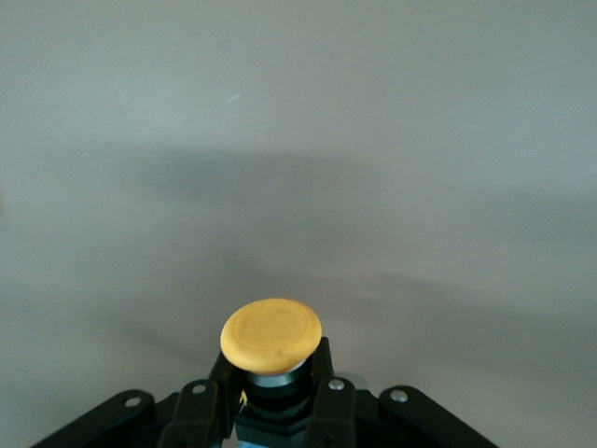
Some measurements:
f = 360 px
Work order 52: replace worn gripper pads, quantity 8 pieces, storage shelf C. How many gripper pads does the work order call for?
The work order calls for 8 pieces.

Are the camera and the point at column 25, row 319 less than 400 millimeters apart?
yes

From this vantage point, how far off is the point at column 161, row 205 (millimetres)?
259 millimeters

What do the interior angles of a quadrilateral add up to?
They add up to 360 degrees.

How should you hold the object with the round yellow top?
Firmly, without squeezing too hard

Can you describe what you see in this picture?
An object with a round yellow top sits between black gripper fingers, in front of a plain, slightly shiny grey surface with soft shadows.

From the camera, how far is the point at column 100, row 278 (millimetres)?
281 millimeters

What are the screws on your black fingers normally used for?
Fastening parts together

Give me the range from the camera to the button near column 271, row 334. I need it in millimetres.
141 millimeters

